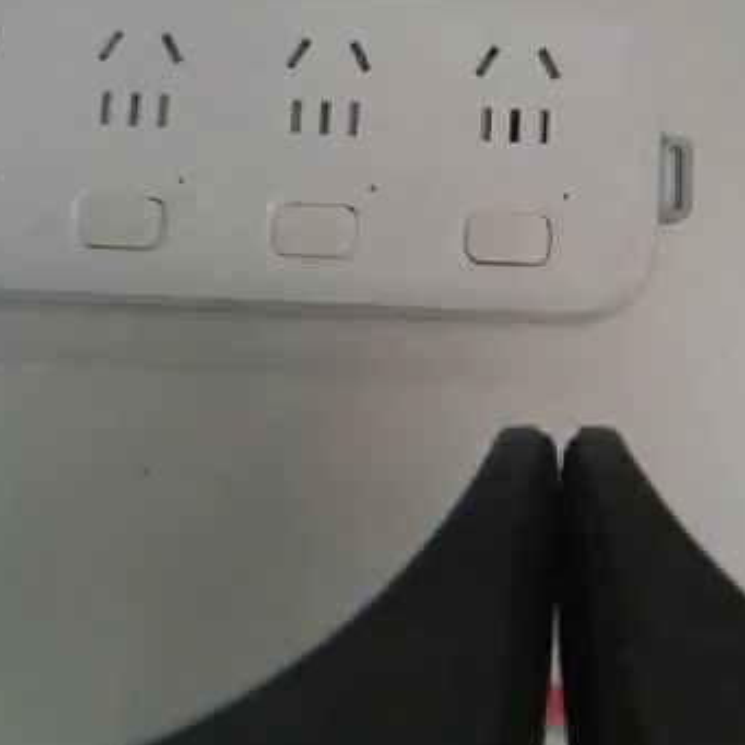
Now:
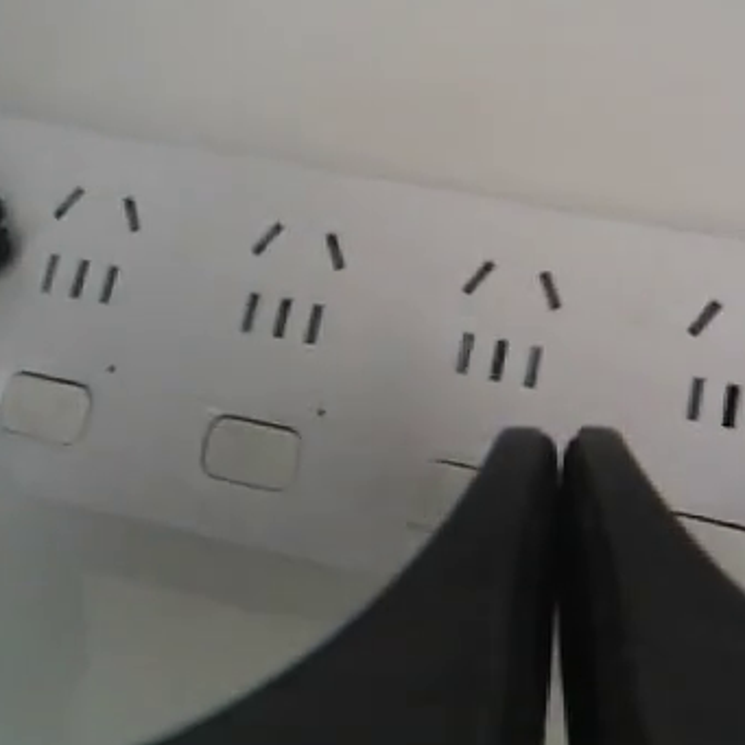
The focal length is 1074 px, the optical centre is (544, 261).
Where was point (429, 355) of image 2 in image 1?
[78, 115]
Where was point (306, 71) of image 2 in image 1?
out of view
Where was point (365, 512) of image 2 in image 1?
[43, 246]
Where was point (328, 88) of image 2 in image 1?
out of view
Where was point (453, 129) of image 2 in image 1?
out of view
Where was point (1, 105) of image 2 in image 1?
out of view
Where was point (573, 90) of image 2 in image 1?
out of view
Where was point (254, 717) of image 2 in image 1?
on the gripper
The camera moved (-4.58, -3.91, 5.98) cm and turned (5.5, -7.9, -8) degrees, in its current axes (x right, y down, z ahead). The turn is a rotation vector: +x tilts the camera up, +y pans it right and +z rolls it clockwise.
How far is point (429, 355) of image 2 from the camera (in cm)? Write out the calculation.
Same point in image 1: (78, 115)
Lens distortion: small
With the camera's turn undone = (78, 115) rotated by (-5.5, 7.9, 8) degrees = (265, 173)
Parallax in y = 173 - 355 = -182 px
Pixels from centre = 173 - 261 = -88 px
Depth = (focal length * move down - pixels from centre * move ahead) / parallax = (1074 * (-3.91) - (-88) * 5.98) / (-182) = (-4199.34 - (-526.24)) / (-182) = -3673.1 / (-182) = 20.2 cm
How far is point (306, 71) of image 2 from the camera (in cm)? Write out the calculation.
Same point in image 1: out of view, so can't triangulate
Depth ~ 25.6 cm
